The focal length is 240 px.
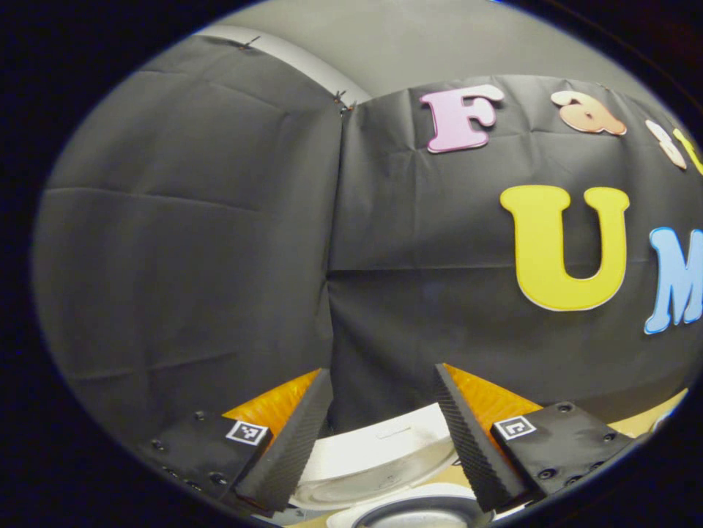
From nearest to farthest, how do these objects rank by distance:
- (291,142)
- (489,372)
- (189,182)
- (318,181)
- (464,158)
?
(189,182) → (489,372) → (464,158) → (291,142) → (318,181)

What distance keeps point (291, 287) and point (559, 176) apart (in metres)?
0.799

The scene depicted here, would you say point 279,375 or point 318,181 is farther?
point 318,181

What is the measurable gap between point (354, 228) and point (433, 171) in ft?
1.003

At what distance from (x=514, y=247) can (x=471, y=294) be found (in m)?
0.163

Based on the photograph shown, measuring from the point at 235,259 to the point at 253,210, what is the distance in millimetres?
148

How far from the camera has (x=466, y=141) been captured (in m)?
0.539

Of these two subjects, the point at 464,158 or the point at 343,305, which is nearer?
the point at 464,158

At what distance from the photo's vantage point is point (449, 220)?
0.544m

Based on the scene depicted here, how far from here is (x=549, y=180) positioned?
15.21 inches

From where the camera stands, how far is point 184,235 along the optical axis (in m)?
0.408

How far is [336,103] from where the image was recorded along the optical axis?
2.856 ft

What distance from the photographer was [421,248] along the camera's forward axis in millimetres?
579

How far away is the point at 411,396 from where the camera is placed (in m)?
0.567

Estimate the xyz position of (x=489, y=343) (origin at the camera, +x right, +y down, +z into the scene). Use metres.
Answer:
(0.323, 0.217, 0.457)

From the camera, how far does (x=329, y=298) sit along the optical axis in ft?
2.420

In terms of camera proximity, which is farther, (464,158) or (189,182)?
(464,158)

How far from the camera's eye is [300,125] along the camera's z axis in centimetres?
67.8

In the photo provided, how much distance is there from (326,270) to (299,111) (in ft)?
2.192

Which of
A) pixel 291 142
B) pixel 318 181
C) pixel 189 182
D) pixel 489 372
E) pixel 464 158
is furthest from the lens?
pixel 318 181

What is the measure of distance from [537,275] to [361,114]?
95.9 cm

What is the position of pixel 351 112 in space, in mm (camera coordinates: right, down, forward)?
(-24, -781, 861)

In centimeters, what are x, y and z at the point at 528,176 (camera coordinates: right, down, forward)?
(43.2, -25.6, 42.3)
